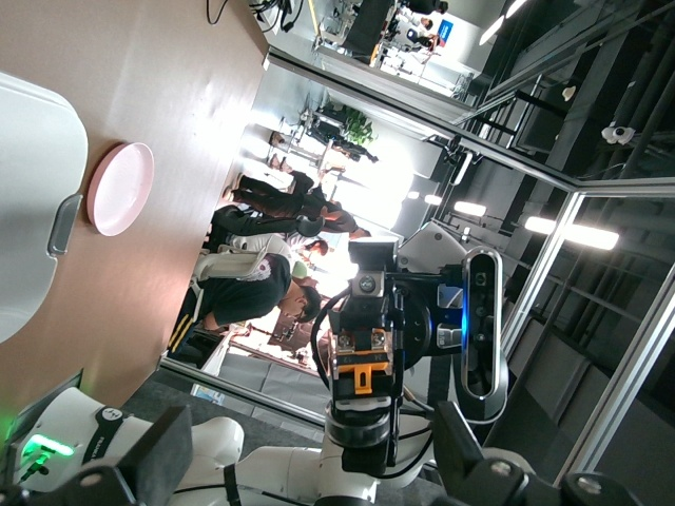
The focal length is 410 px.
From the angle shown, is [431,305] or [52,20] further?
[52,20]

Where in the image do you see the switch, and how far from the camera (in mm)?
(364,363), 324 mm

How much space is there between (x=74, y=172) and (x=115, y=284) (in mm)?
617

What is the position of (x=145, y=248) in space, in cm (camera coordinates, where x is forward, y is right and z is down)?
(101.6, -48.9, -2.3)

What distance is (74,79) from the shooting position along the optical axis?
56.1 cm

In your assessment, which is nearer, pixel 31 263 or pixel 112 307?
pixel 31 263

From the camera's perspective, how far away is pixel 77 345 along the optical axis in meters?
0.863

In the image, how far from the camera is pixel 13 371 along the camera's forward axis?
680 mm

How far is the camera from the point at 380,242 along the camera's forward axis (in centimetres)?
35.4

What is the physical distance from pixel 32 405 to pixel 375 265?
0.800 m

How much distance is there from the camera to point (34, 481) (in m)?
0.794

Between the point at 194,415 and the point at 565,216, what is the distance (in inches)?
60.00

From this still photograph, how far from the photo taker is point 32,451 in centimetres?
77.4

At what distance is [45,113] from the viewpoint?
32.5 cm

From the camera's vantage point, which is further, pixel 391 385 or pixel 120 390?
pixel 120 390

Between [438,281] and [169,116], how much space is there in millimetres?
762

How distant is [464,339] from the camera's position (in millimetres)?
336

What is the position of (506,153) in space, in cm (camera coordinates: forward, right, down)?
(138.1, 56.3, -35.3)
